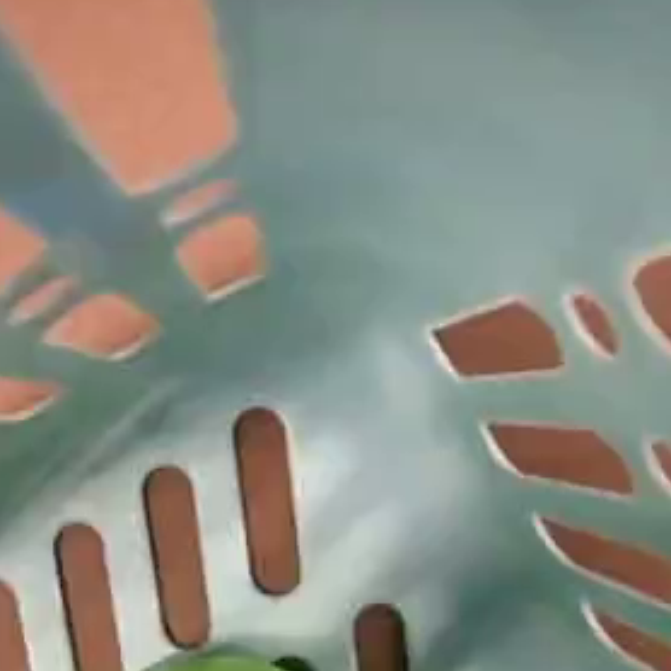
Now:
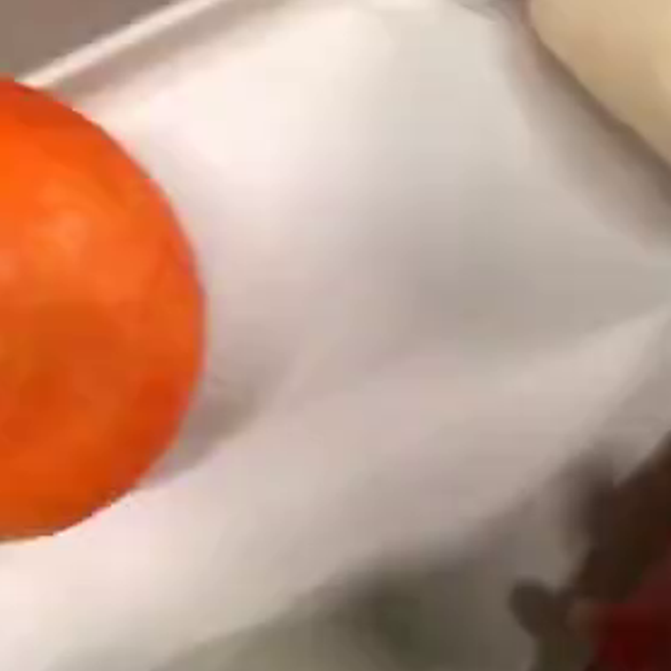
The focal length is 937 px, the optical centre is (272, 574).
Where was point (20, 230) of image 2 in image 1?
out of view
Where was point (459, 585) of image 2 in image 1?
out of view
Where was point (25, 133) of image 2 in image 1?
out of view
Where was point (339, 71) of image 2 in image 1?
out of view
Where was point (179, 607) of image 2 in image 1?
out of view
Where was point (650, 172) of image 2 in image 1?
out of view
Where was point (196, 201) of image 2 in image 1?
out of view
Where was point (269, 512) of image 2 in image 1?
out of view
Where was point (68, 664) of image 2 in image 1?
out of view
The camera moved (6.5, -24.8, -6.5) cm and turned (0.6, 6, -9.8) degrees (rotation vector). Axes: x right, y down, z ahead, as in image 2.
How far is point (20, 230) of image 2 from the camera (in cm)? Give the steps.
Same point in image 1: out of view, so can't triangulate
Depth: about 12.2 cm
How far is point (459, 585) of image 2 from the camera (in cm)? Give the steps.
Same point in image 1: out of view, so can't triangulate
Depth: about 20.8 cm
